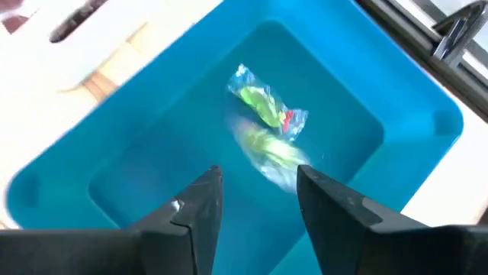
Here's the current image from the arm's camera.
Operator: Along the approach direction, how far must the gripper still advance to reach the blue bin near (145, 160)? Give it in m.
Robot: 0.095 m
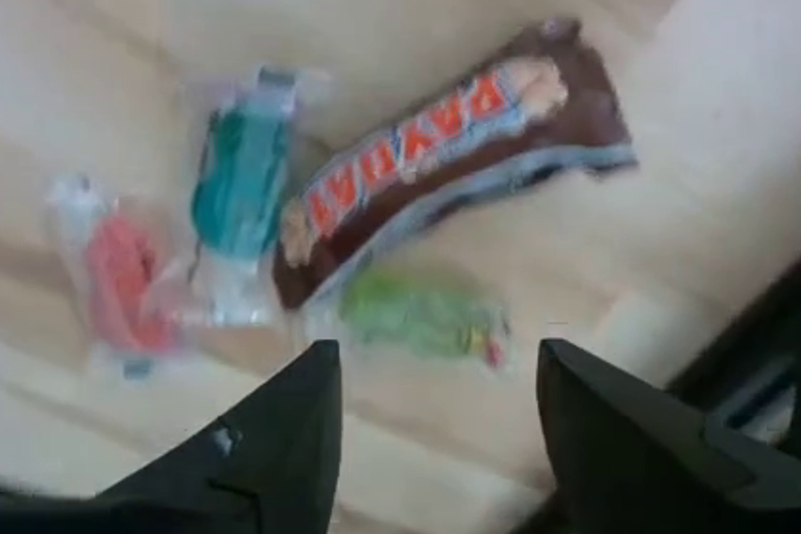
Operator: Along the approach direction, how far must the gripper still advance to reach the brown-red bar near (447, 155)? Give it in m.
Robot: 0.039 m
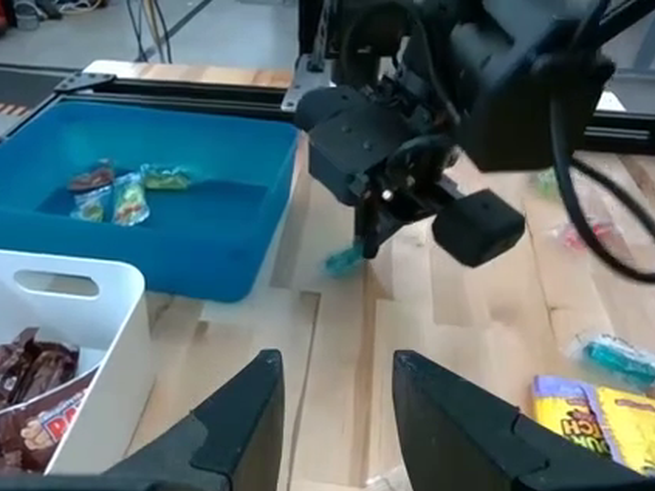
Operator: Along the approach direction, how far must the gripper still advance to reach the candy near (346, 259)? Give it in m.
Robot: 0.310 m
